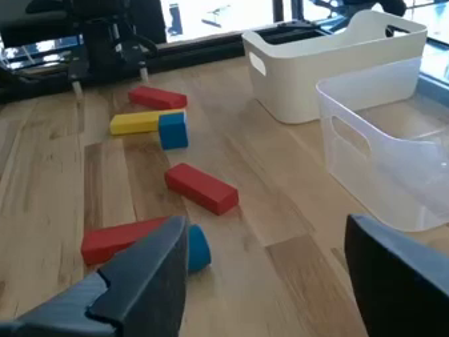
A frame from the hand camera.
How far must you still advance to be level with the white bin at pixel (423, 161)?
170 millimetres
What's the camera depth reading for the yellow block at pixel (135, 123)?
516 millimetres
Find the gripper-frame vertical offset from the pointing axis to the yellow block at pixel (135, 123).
86 millimetres down
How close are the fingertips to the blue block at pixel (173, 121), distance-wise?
376 millimetres
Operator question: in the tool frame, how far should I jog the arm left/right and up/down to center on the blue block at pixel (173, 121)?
71 millimetres to the left / 73 millimetres down
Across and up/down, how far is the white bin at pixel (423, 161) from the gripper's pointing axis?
118 millimetres to the right / 46 millimetres down
